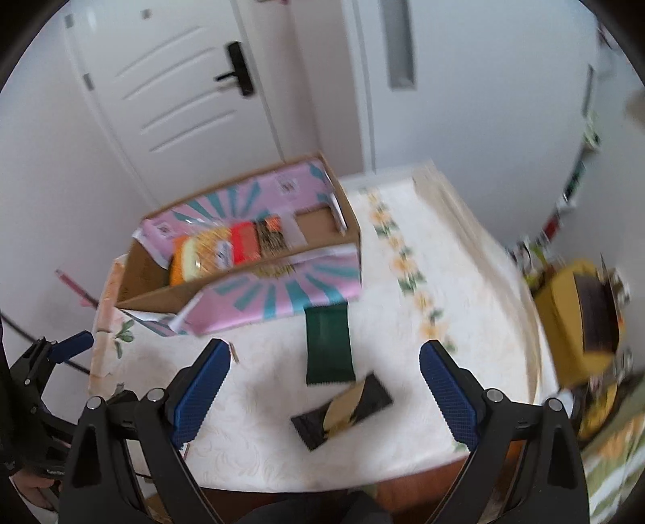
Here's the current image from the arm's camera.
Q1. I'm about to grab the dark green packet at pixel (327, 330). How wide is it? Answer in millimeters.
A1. It measures about 48 mm.

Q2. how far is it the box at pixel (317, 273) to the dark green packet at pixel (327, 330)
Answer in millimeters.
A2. Roughly 68 mm.

